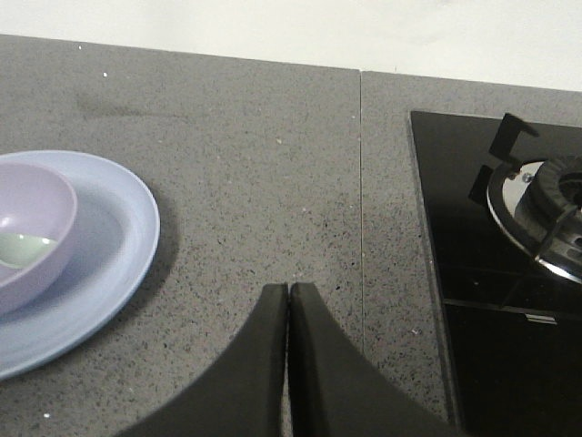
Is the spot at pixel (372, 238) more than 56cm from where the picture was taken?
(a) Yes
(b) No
(b)
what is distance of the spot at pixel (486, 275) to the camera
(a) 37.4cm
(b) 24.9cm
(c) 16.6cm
(a)
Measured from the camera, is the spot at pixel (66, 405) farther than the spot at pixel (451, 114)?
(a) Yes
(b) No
(b)
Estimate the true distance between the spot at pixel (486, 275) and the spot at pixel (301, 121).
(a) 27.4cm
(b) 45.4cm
(a)
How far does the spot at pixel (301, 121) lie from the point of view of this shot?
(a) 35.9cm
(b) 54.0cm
(b)
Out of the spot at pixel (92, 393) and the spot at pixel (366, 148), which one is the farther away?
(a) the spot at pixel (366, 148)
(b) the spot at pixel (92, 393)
(a)
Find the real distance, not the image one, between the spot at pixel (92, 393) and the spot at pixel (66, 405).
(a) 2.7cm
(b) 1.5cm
(b)
